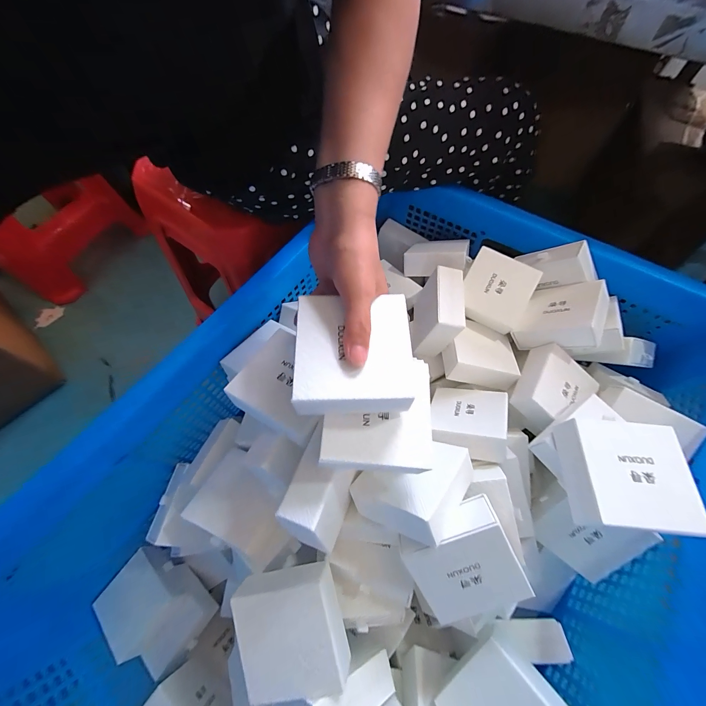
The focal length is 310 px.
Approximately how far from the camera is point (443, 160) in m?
0.428

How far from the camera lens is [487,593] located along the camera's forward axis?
280 mm

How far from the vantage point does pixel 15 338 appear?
0.776 m

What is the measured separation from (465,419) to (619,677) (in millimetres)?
264

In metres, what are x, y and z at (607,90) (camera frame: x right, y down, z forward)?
(0.895, -0.924, 1.077)

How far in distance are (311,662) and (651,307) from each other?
59.3 centimetres

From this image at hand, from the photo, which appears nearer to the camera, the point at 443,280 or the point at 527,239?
the point at 443,280

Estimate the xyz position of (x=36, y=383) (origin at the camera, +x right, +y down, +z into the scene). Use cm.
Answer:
(-81.8, 8.0, 79.2)

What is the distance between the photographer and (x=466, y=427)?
35.5 centimetres

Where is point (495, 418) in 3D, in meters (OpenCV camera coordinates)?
(0.166, 0.076, 0.356)

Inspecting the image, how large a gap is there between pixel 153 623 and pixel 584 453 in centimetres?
59.1

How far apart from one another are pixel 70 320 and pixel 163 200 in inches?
30.87

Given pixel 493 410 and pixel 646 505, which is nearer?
pixel 646 505

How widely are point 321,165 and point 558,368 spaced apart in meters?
0.363

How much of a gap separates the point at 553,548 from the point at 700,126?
153.5 cm

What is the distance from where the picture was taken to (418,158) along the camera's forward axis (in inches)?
16.21

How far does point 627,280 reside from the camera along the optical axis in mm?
419

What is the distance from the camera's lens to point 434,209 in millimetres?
515

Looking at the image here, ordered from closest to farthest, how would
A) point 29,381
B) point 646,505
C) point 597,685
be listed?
1. point 646,505
2. point 597,685
3. point 29,381

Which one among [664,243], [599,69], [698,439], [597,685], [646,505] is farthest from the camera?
[599,69]

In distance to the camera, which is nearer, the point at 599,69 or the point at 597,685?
the point at 597,685

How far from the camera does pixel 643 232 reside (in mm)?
962

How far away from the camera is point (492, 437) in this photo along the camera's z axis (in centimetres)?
33.0
